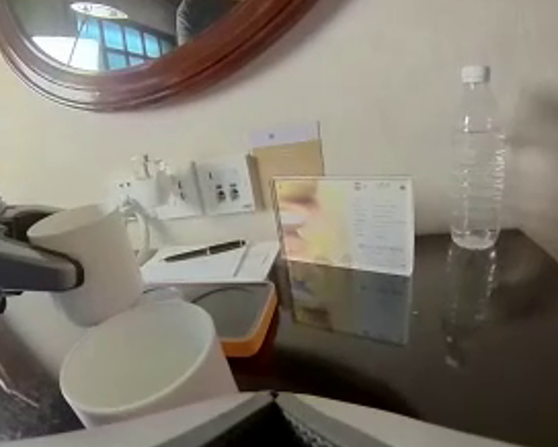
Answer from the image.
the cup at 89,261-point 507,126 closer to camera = cup at 89,261
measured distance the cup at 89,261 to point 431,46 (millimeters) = 451
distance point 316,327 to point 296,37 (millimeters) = 365
